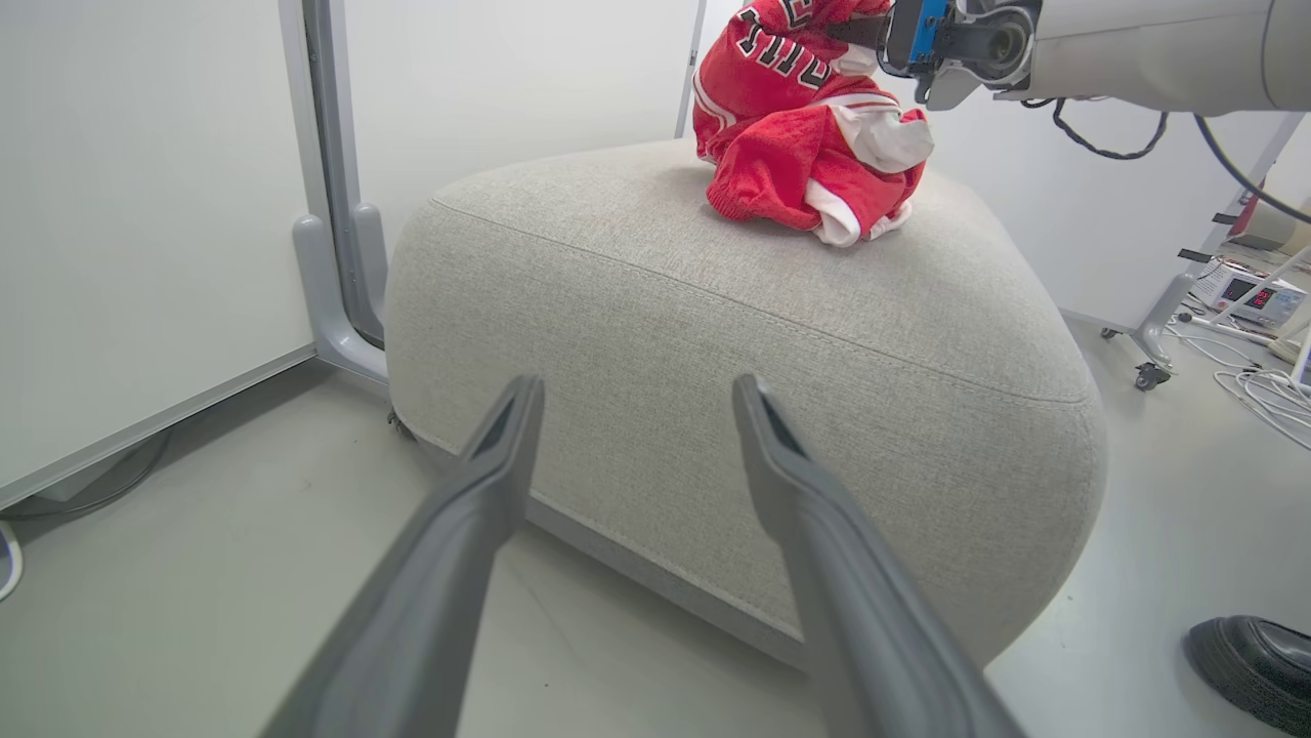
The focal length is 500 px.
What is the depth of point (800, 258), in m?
0.341
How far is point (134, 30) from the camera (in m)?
0.381
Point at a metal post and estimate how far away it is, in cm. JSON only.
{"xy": [328, 206], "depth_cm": 61.6}
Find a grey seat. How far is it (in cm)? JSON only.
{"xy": [717, 338], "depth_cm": 31.6}
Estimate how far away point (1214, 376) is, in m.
1.232
